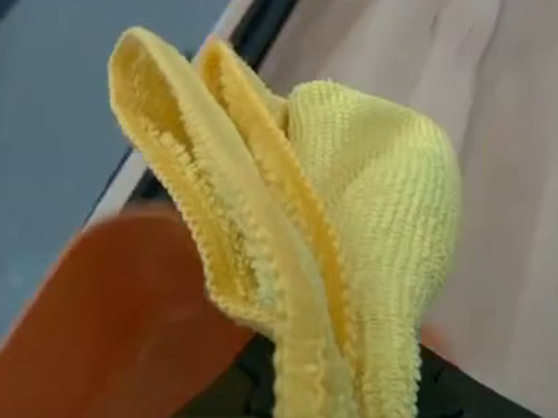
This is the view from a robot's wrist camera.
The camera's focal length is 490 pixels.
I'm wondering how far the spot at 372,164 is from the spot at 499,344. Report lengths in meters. 0.181 meters.
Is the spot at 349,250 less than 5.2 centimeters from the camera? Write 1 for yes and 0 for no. 0
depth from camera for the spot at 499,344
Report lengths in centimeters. 24.0 centimeters.
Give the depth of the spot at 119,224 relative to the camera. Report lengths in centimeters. 18.0 centimeters.
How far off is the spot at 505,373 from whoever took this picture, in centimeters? 23.3 centimeters.
